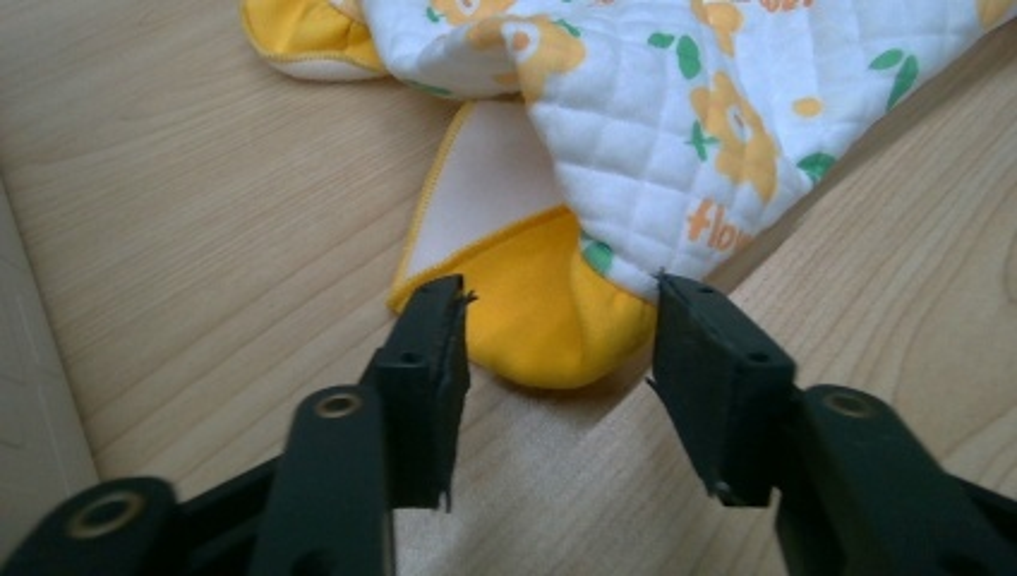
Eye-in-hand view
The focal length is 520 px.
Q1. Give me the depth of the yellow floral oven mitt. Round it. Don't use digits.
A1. Eleven centimetres.

